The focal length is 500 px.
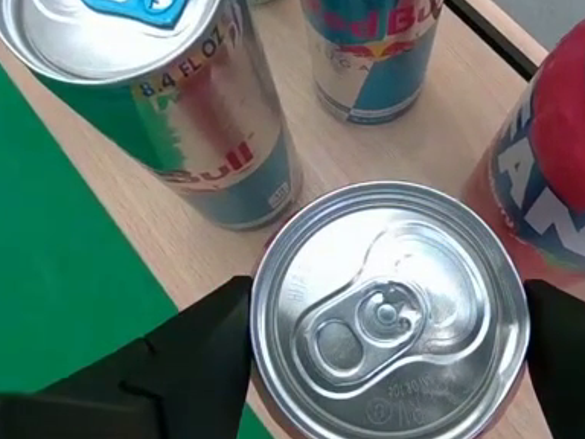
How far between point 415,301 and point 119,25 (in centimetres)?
7.9

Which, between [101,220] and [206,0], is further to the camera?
[101,220]

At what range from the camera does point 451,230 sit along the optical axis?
0.098 metres

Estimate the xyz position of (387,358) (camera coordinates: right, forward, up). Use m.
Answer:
(0.018, 0.092, -0.026)

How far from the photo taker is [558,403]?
0.085 m

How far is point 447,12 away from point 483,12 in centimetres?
2.0

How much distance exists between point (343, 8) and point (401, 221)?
0.280ft

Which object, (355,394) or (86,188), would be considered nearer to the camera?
(355,394)

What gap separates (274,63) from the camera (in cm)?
24.8

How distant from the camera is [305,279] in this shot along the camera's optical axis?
0.322 feet

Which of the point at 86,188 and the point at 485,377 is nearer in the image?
the point at 485,377

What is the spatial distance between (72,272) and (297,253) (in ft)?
0.725

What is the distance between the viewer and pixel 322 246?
100 mm

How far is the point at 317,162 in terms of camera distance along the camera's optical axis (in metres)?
0.232

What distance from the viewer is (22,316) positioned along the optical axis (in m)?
0.280

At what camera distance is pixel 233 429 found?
95 millimetres

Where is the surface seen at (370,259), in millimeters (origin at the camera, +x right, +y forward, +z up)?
(16, 98, -8)
